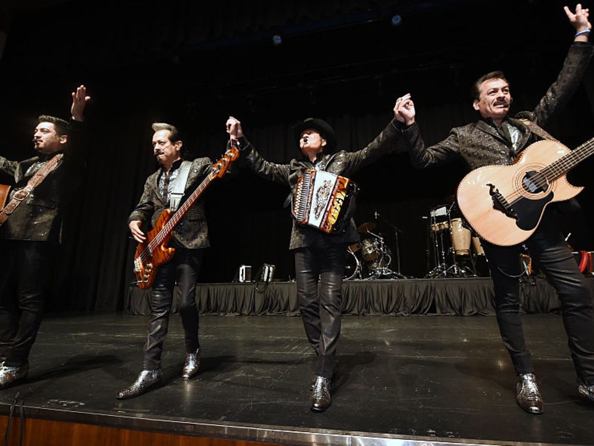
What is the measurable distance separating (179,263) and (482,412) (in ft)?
7.37

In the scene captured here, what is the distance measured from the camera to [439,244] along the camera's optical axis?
9.05m

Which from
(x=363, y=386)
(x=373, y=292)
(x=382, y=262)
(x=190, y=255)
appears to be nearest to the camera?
(x=363, y=386)

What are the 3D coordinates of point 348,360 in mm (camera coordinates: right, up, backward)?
(465, -1229, -2882)

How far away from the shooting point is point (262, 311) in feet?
22.2

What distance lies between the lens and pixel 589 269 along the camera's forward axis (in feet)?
17.2

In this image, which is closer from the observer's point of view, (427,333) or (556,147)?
(556,147)

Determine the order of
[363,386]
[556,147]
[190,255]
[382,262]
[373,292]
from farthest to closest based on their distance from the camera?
[382,262] > [373,292] > [190,255] > [363,386] > [556,147]

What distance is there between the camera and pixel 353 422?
1.60 meters

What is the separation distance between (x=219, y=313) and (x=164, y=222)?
4991 millimetres

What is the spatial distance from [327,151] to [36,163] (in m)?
2.39

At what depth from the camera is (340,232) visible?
2.17 metres

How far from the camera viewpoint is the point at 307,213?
2182 mm

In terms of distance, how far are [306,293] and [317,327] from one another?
0.91ft

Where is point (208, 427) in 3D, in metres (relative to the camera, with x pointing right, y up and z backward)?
(-0.41, -0.97, -1.57)

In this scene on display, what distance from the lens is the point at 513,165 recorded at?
1798 millimetres

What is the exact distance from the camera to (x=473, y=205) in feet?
5.95

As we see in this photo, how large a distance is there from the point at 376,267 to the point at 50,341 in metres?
5.99

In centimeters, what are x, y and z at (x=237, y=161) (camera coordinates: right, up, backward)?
(-47, 49, -267)

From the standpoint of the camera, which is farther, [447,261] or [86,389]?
[447,261]

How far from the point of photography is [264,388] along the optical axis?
222cm

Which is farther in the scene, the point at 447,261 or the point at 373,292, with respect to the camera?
the point at 447,261

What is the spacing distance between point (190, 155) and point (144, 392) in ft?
6.21
